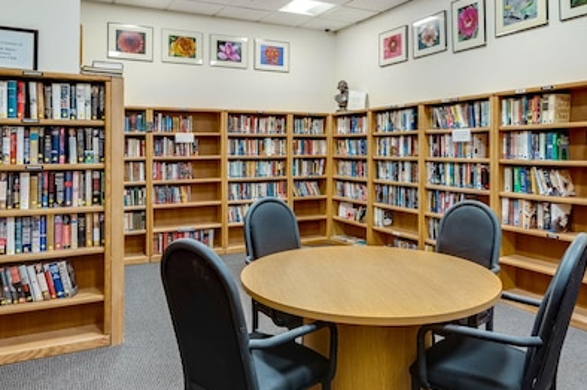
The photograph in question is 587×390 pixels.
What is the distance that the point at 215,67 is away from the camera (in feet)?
20.4

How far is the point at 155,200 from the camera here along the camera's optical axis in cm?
574

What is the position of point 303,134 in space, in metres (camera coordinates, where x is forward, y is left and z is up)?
(6.53, -0.13, 0.82)

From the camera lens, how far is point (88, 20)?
5.54 meters

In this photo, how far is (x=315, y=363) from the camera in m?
1.92

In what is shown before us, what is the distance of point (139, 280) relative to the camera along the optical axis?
16.1 feet

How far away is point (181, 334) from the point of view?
5.94ft

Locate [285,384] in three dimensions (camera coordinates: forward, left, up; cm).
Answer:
(177, 3, -69)

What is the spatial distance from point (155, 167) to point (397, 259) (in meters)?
3.86

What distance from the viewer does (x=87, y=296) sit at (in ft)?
10.7

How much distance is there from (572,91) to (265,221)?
106 inches

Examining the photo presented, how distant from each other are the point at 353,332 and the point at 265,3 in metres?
4.66

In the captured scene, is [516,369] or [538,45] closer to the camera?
[516,369]

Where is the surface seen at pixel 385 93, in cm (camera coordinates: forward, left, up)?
(606, -116, 129)

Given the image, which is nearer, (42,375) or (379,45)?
(42,375)

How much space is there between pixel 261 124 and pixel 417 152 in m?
2.15

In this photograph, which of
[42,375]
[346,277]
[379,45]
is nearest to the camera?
[346,277]

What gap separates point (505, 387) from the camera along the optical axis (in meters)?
1.72

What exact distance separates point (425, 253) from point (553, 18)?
265 centimetres

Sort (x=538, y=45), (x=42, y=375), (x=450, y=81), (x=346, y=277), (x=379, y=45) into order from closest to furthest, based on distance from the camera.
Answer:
(x=346, y=277) → (x=42, y=375) → (x=538, y=45) → (x=450, y=81) → (x=379, y=45)

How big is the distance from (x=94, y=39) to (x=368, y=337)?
5.03 meters

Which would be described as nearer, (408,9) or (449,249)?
(449,249)

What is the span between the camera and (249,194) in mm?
6251
